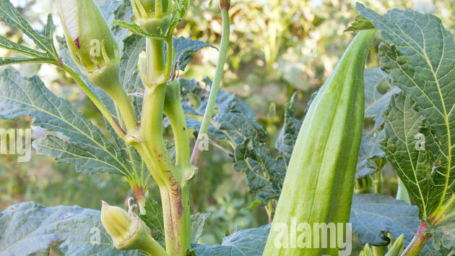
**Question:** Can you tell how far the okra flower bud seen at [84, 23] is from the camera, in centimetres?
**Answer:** 42.7 centimetres

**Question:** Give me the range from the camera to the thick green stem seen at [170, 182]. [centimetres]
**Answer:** 46.0 centimetres

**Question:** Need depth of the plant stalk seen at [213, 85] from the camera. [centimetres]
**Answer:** 48.0 centimetres

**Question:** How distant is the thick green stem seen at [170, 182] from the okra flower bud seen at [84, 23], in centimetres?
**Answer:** 7.7 centimetres

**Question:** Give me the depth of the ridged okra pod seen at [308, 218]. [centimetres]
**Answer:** 46.3 centimetres

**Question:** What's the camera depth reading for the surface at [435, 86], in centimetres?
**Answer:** 44.7 centimetres

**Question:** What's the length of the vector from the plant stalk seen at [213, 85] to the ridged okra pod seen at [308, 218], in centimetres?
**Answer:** 7.7 centimetres

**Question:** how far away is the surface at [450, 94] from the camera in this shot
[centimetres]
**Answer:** 44.8 centimetres

